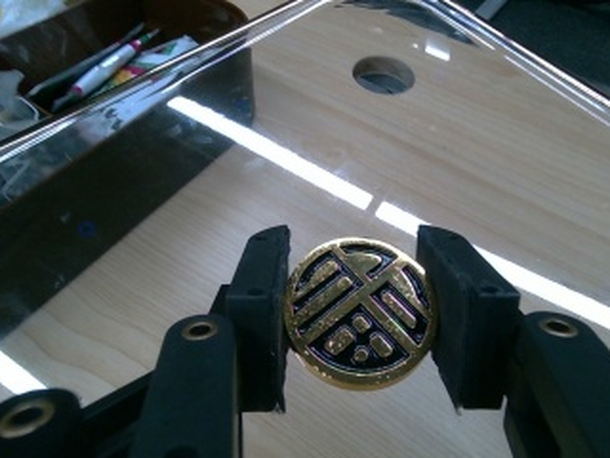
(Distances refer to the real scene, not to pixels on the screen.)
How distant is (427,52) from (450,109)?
7.2 cm

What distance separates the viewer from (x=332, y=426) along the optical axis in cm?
18.5

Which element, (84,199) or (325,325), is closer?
(325,325)

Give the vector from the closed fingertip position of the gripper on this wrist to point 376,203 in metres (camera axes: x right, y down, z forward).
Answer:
(0.032, -0.022, 0.144)

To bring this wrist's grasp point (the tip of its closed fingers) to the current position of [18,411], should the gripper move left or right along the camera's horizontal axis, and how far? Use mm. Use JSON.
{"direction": "left", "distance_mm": 51}

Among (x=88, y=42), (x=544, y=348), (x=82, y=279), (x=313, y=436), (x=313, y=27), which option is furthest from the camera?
(x=313, y=27)

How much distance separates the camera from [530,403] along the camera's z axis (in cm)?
6.5

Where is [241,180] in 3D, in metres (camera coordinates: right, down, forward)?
(-0.040, -0.031, 0.263)

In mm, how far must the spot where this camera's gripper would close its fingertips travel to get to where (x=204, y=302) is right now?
126

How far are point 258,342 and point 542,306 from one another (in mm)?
203

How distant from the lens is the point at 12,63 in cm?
25.8

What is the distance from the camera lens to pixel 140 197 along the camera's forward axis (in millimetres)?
229

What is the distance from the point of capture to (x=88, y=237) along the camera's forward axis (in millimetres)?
213

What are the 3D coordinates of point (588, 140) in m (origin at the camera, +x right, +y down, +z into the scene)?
(0.207, -0.065, 0.295)

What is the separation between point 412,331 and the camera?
0.262 ft

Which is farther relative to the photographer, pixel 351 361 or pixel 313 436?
pixel 313 436

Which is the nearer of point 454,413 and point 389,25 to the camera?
point 454,413

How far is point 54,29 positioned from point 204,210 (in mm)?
156

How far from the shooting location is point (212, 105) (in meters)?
0.246

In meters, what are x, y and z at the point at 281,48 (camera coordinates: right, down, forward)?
(-0.020, -0.149, 0.343)

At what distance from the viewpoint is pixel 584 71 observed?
142.7 centimetres

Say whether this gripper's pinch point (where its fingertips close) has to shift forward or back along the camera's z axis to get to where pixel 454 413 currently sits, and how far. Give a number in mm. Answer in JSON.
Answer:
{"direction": "forward", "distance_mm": 77}

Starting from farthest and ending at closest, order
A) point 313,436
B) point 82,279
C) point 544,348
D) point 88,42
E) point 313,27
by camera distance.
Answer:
1. point 313,27
2. point 88,42
3. point 82,279
4. point 313,436
5. point 544,348

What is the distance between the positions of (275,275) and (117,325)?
0.525ft

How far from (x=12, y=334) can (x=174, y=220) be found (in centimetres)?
9.5

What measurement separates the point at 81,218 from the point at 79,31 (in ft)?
0.513

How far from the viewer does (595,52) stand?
4.902 feet
